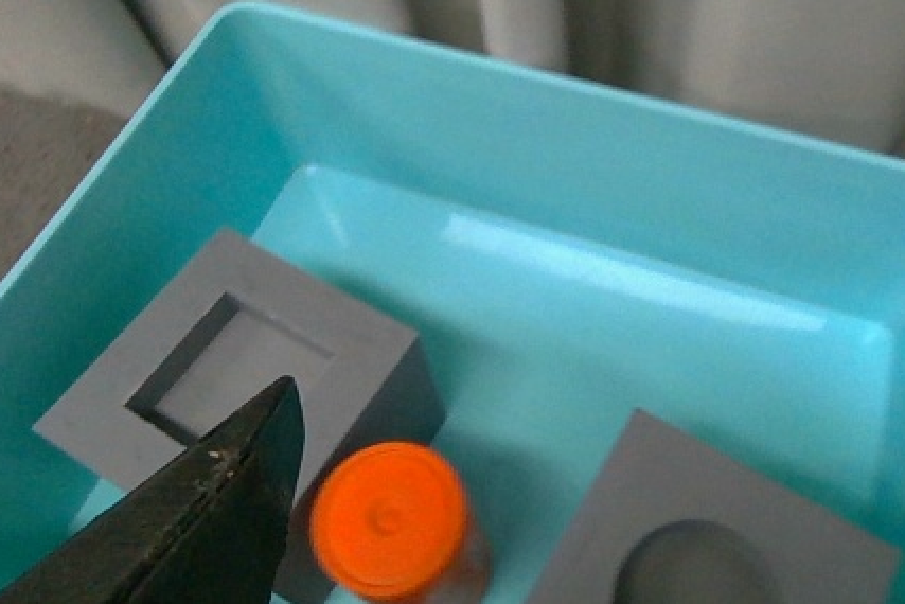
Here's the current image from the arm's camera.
Give me the depth of the box @ (596, 253).
=> approx. 14.9 inches
lateral delta fingertips to the square-recess cube @ (244, 318)
=> 4.6 inches left
Advance the TCP 14 inches along its approach direction: would it remain short of the square-recess cube @ (244, 318)? True or false?
=> false
